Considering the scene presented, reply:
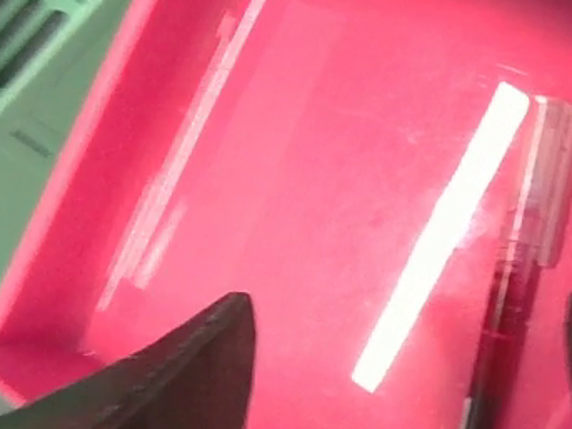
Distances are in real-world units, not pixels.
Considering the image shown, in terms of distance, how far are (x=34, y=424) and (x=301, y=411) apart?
13.4 centimetres

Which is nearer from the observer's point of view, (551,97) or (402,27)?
(551,97)

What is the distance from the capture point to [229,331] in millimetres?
132

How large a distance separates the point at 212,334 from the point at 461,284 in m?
0.093

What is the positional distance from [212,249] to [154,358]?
123 mm

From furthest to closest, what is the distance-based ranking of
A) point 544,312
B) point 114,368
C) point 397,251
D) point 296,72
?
point 296,72, point 397,251, point 544,312, point 114,368

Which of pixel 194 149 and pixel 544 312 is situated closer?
pixel 544 312

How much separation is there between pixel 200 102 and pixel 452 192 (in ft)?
0.292

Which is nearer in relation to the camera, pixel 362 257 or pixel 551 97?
pixel 551 97

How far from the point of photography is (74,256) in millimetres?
240

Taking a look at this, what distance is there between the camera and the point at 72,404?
3.71 inches

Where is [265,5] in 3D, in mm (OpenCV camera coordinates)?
(-5, -66, 233)

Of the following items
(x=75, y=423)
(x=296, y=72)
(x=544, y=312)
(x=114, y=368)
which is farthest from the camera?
(x=296, y=72)

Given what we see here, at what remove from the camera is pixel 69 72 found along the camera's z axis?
1.095 feet

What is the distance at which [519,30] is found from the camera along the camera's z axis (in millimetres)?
193

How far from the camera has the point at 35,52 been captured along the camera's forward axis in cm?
45.3

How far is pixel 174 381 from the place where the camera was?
10.5cm

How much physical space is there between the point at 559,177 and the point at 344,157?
64mm

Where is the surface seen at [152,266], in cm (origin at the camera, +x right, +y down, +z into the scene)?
(-4.1, 1.7, 24.2)

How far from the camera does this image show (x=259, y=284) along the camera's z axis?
22.5 cm

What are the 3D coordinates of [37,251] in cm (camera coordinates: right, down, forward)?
(-7.2, 1.1, 23.1)

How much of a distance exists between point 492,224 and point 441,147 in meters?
0.027

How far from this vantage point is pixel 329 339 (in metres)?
0.211
